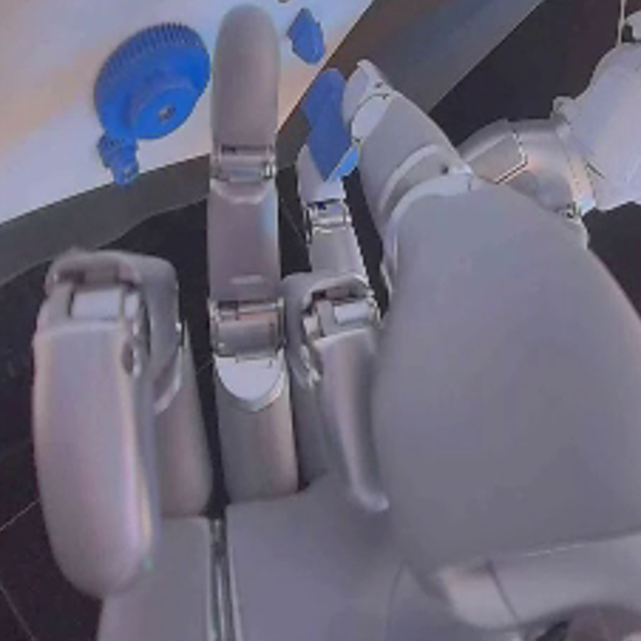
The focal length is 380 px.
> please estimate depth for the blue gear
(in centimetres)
16.2 cm
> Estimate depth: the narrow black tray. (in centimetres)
not in the image
